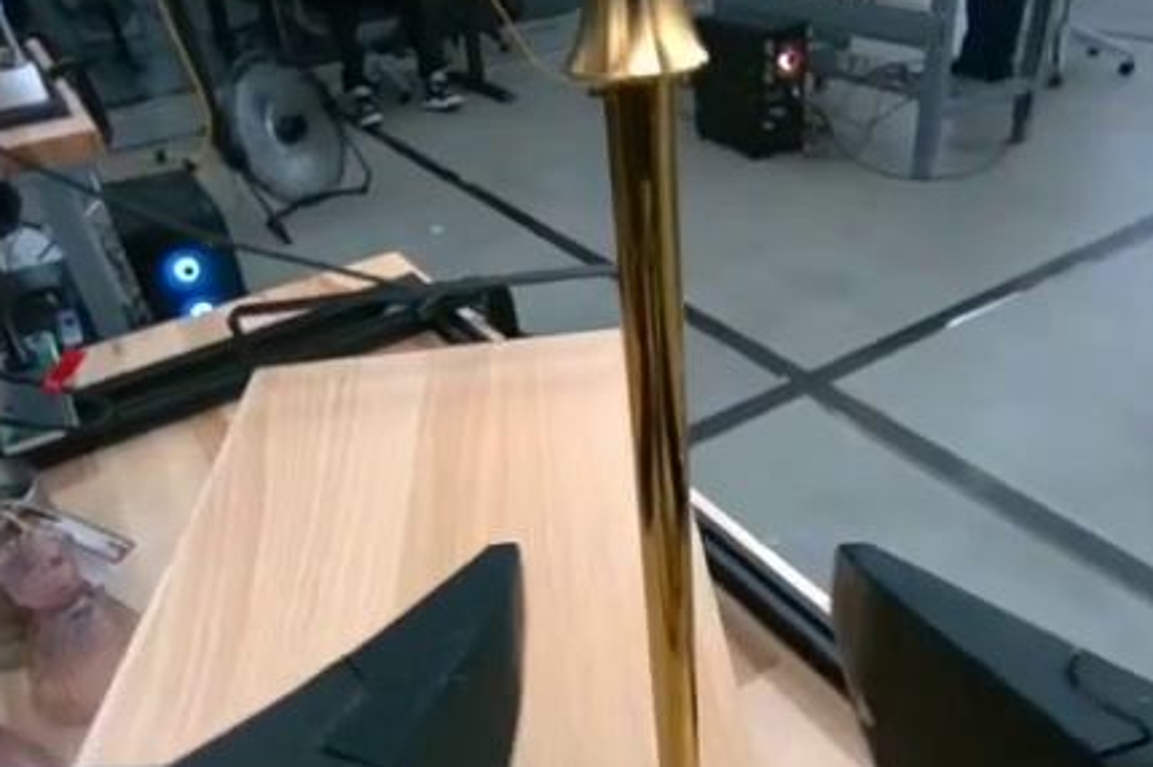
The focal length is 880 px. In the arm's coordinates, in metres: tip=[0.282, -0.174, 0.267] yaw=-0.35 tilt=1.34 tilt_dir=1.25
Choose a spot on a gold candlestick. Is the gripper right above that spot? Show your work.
Gold candlestick: at (639, 49)
Where the gripper would land: (700, 591)
Error right in the image ≈ -0.002 m
Error up in the image ≈ -0.002 m
Image right, in the arm's axes = (cos(yaw), sin(yaw)) = (cos(-0.35), sin(-0.35)) = (0.939, -0.343)
Image up, in the arm's axes = (-sin(yaw), cos(yaw)) = (0.343, 0.939)
Move = error right × image right + error up × image up = -0.002 × (0.939, -0.343) + (-0.002) × (0.343, 0.939) = (-0.003, -0.001) m
New position = tip + move = (0.282, -0.174) + (-0.003, -0.001) = (0.279, -0.175) m
Distance to move = √((-0.003)² + (-0.001)²) = 0.003 m
Lined up (within 0.02 m)? 0.003 < 0.02, so yes
